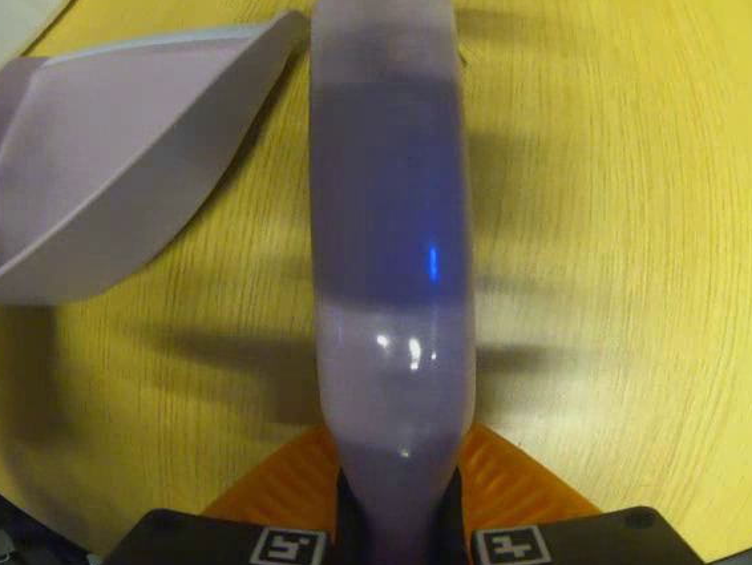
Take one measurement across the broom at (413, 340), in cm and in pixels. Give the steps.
Real size ≈ 3.8 cm
Endpoints: (317, 344), (472, 338)
Apparent size = √((472 - 317)² + (344 - 338)²) = 155 px
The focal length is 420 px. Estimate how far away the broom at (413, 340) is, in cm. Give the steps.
Distance from the camera = focal length × real size / apparent size = 420 × 3.8 / 155 = 10.3 cm
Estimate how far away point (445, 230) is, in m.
0.10
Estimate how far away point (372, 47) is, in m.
0.10
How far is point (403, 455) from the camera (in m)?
0.09
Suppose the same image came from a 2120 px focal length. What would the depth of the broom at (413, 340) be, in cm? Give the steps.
Distance from the camera = focal length × real size / apparent size = 2120 × 3.8 / 155 = 52.0 cm
